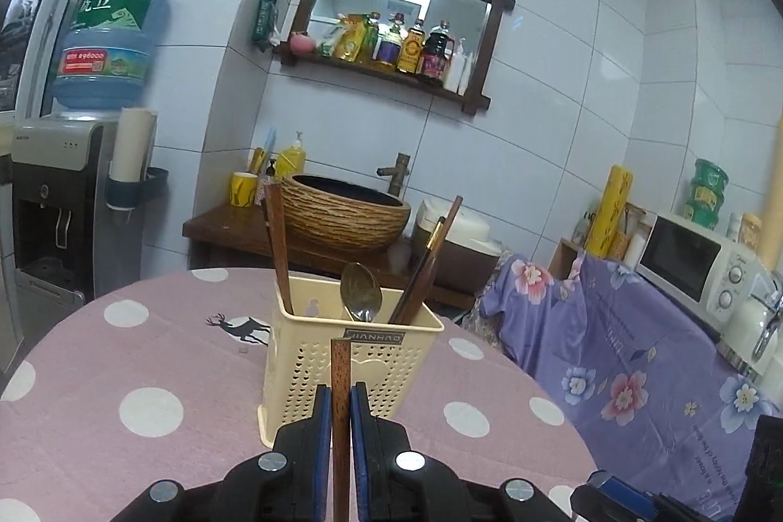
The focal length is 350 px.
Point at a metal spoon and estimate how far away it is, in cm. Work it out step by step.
Pixel: (362, 293)
Endpoints: (341, 298), (380, 286)
Size in the image = √((380 − 341)² + (298 − 286)²) = 41 px
True size ≈ 3.8 cm
Depth = focal length × true size ÷ size in the image = 350 × 3.8 ÷ 41 = 32.4 cm
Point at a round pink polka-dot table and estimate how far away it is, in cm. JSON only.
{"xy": [122, 379], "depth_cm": 33.4}
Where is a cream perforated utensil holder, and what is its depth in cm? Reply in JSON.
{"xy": [385, 380], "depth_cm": 31.2}
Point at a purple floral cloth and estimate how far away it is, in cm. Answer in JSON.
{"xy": [627, 355], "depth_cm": 74.0}
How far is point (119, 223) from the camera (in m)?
0.712
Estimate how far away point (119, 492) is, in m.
0.220
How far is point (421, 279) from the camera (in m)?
0.328
